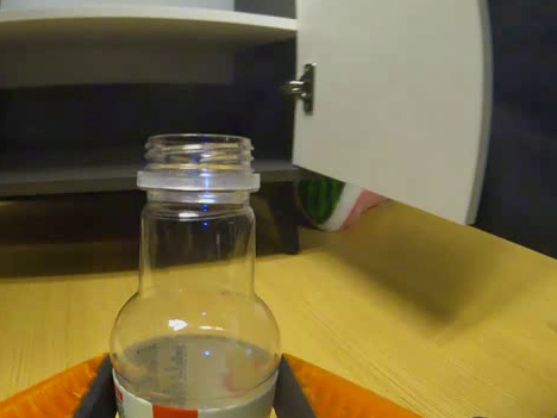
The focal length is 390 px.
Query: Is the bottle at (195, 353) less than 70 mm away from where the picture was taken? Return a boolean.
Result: false
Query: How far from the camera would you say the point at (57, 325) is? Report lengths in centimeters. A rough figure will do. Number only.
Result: 28
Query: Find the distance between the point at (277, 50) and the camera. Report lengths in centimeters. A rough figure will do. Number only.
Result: 47
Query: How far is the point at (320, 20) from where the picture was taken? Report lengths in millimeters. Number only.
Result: 367
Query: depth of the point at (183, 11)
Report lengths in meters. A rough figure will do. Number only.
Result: 0.34
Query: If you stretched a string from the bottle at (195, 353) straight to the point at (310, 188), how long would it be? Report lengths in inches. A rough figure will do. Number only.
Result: 19
